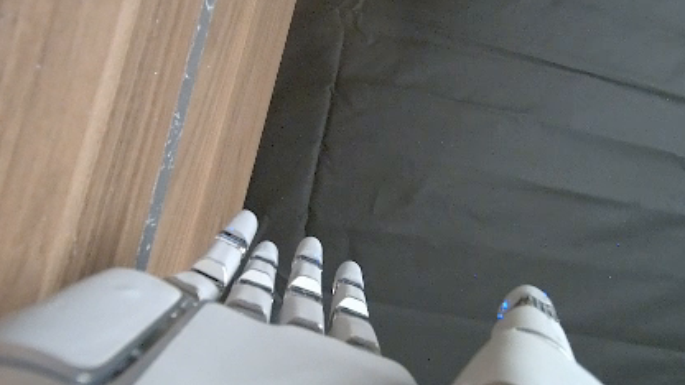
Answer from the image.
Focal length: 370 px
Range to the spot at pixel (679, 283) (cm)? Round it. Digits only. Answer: 57
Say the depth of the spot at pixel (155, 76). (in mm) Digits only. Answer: 218
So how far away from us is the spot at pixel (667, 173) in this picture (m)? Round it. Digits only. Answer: 0.59
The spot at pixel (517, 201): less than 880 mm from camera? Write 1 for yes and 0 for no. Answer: 1
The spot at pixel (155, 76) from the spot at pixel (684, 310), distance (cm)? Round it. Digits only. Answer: 78
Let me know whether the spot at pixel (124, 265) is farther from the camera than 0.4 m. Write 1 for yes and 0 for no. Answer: 0
